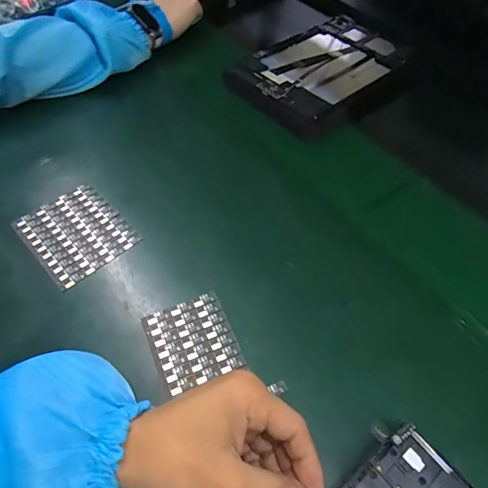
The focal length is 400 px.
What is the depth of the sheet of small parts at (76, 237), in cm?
38.2
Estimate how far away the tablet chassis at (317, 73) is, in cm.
56.2
